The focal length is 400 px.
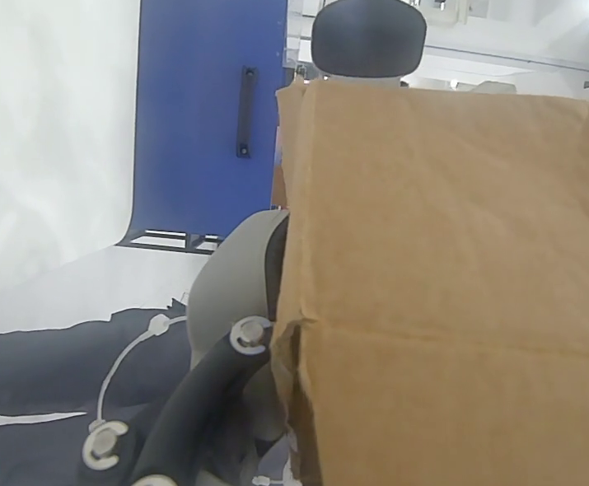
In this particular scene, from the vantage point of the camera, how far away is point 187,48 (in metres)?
0.61

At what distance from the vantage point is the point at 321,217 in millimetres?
89

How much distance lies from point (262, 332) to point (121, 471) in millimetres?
36

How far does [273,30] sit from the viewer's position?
629 millimetres

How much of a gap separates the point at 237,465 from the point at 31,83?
0.35m

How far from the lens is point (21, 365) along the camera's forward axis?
0.82m

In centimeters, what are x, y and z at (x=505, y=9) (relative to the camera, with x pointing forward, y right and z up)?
(521.7, 286.3, 317.4)

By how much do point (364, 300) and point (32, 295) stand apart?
1.57 metres

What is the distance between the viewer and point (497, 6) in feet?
17.34

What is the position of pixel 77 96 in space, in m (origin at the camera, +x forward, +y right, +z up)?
(0.382, -0.211, 0.142)

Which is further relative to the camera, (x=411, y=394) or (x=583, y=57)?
(x=583, y=57)

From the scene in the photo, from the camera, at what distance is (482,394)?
6.6cm

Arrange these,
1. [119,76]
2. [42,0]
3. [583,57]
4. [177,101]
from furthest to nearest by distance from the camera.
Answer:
[583,57] → [177,101] → [119,76] → [42,0]

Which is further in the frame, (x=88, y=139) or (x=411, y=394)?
(x=88, y=139)

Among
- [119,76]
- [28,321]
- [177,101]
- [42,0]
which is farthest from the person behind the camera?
[28,321]

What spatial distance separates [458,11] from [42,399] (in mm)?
6288

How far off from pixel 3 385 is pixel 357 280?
39.43 inches

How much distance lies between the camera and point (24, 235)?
1.049ft

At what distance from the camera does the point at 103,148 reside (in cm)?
44.8

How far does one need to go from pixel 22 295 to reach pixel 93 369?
2.285ft

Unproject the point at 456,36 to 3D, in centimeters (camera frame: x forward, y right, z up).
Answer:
(531.6, 221.6, 281.9)

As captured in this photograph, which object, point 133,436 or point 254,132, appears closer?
point 133,436

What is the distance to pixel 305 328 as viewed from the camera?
0.238 ft
